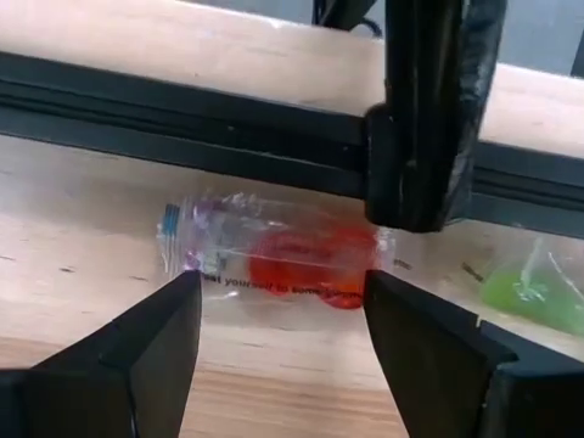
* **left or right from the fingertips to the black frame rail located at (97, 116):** left
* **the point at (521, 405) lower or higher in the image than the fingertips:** lower
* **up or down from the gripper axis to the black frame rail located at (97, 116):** up
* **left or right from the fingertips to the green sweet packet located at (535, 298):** right
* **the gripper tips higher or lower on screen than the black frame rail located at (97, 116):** lower
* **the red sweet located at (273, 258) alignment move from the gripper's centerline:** 0.4 centimetres to the left / 0.3 centimetres up
